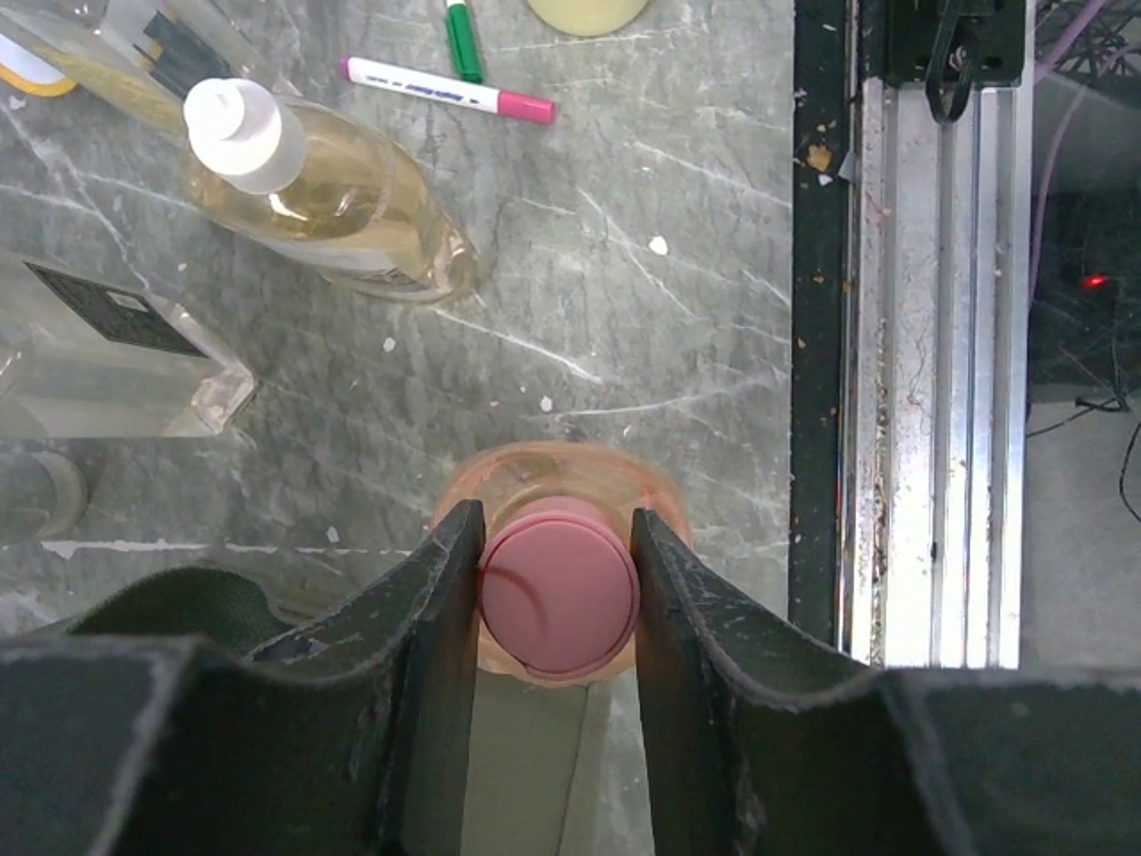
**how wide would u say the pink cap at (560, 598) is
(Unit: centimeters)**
3.0 centimetres

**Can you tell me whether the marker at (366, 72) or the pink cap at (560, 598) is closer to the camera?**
the pink cap

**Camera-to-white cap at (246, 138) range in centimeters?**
21.0 centimetres

